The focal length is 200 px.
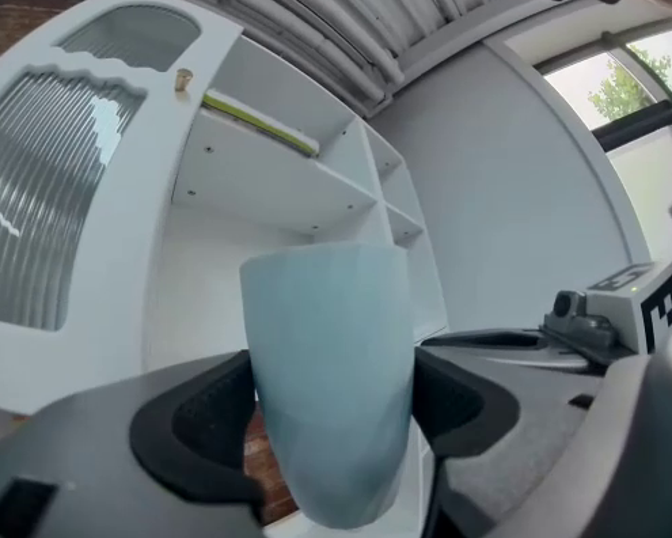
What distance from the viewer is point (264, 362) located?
0.07m

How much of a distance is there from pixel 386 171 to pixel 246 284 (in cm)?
84.1

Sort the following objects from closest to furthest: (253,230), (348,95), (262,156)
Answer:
(262,156)
(253,230)
(348,95)

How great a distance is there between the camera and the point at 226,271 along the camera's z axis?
403 millimetres

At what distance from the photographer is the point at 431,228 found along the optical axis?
960mm

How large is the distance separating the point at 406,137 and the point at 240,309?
50.84 inches

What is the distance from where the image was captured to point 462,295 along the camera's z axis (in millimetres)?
833

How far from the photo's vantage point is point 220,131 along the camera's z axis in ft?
0.72

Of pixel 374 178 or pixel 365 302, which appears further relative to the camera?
pixel 374 178

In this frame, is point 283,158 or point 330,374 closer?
point 330,374

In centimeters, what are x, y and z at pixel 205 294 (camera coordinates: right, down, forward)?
(-25.6, 5.2, 36.4)

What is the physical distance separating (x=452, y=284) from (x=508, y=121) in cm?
86.1

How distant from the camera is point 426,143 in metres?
0.99

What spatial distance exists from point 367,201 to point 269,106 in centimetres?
38.5

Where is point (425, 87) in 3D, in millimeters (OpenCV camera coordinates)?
(596, -1182, 995)

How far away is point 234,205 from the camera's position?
0.39 meters

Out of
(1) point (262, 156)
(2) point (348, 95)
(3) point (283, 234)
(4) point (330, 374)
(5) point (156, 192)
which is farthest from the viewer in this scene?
(2) point (348, 95)

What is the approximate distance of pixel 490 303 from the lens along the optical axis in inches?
29.26

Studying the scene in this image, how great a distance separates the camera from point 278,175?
0.33m

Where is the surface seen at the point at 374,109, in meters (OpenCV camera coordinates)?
(0.246, -1.017, 1.083)

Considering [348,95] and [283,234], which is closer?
[283,234]

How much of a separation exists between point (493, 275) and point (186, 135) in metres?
1.03

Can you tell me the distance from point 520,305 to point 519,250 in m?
0.22
